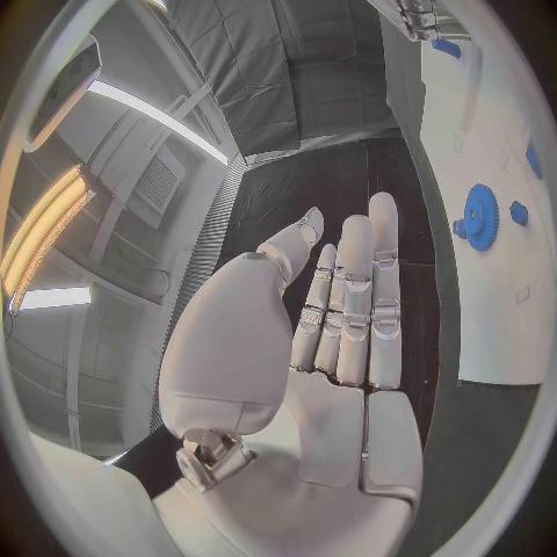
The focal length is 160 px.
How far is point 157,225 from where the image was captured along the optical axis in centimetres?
129.1

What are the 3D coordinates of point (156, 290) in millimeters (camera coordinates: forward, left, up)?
(1236, 1216, -84)

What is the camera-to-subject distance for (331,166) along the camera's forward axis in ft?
2.94

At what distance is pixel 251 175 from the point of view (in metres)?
1.23

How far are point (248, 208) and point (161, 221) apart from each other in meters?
1.05

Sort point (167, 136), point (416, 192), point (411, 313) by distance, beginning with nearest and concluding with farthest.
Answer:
1. point (411, 313)
2. point (416, 192)
3. point (167, 136)

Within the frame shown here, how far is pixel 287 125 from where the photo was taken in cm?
95.3

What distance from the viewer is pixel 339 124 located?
867 millimetres

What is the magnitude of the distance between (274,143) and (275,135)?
0.07 m

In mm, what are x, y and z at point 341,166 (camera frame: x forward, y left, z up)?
(860, -374, 572)

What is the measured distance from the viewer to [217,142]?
2.00m

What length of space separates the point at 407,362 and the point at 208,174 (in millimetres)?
2176

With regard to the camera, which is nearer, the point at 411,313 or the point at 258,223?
the point at 411,313

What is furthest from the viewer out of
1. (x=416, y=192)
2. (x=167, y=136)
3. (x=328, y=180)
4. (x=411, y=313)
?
(x=167, y=136)

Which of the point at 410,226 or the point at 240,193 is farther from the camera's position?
the point at 240,193

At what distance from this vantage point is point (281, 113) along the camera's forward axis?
88.0 centimetres

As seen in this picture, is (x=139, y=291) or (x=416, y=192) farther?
(x=139, y=291)

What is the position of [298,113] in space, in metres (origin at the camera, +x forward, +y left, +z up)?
(0.871, -0.115, 0.934)

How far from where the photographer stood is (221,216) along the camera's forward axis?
1.22 m

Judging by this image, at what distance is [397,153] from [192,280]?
1.62 meters

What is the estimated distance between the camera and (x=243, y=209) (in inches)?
43.60

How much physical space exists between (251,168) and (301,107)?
24.53 inches

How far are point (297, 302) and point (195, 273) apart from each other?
86.1 centimetres
